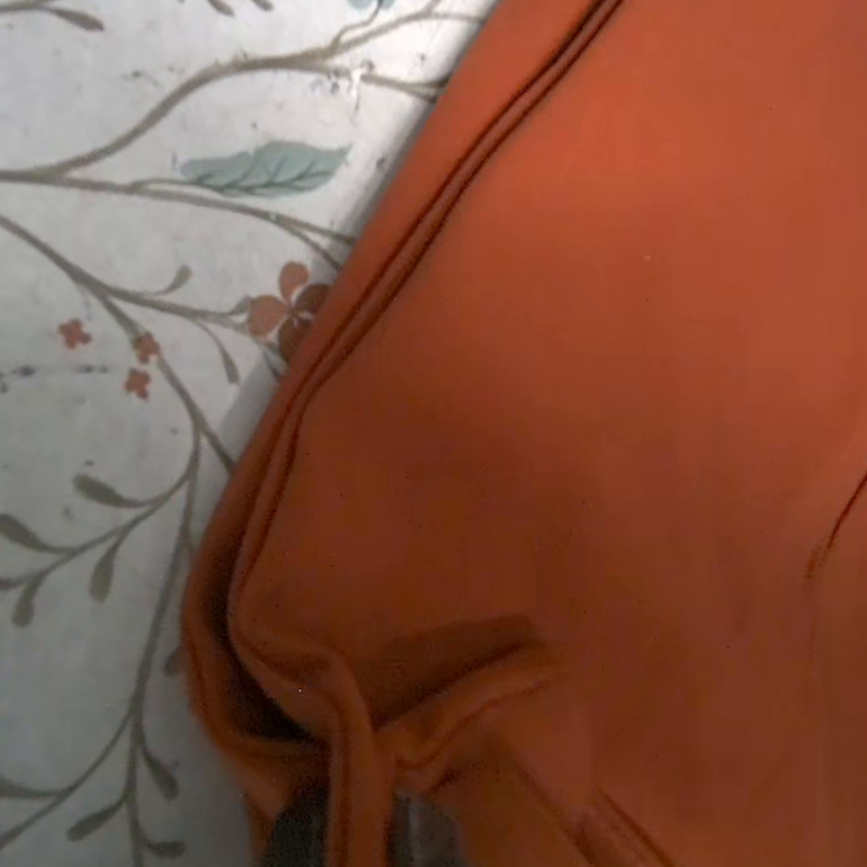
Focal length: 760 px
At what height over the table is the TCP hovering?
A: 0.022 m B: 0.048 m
A
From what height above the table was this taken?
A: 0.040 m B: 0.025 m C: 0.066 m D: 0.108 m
D
